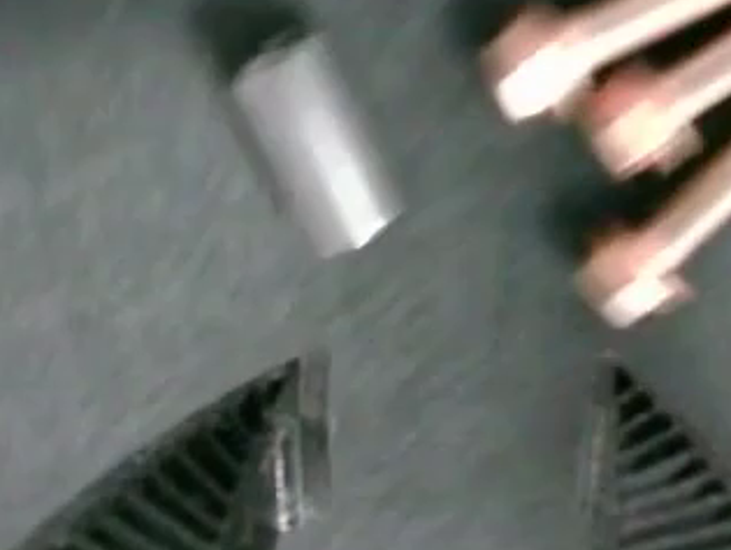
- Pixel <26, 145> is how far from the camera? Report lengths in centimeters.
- It's 18.5 centimeters away.
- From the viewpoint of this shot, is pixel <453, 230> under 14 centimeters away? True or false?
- false
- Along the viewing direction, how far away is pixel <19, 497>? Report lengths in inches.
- 8.7 inches from the camera.
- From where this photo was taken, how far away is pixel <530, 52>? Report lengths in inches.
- That's 6.5 inches.
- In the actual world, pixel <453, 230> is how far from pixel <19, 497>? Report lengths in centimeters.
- approx 10.7 centimeters
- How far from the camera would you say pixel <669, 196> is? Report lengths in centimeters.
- 18.5 centimeters.
